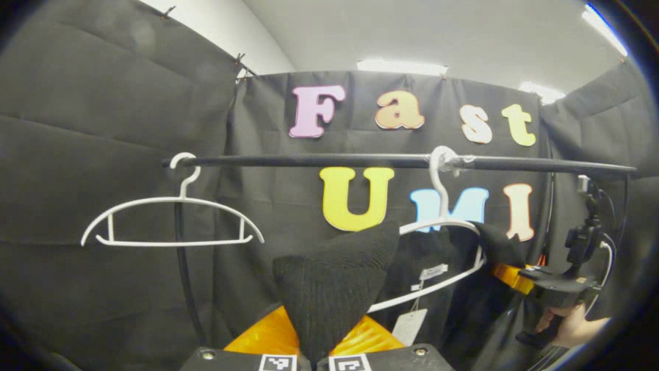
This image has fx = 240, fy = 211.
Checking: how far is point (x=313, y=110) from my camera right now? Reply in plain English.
About 4.8 ft.
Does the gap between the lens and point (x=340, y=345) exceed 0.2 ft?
Yes.
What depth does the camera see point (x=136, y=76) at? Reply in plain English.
Depth: 2.4 ft.
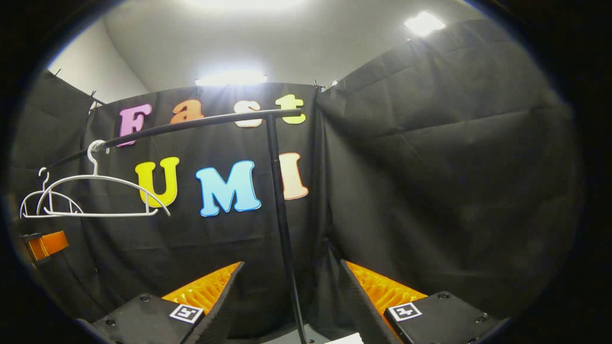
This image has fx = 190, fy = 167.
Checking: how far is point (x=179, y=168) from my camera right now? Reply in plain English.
About 2.9 ft.
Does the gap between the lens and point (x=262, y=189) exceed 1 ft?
Yes.
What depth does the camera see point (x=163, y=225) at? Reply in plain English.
Depth: 2.4 ft.
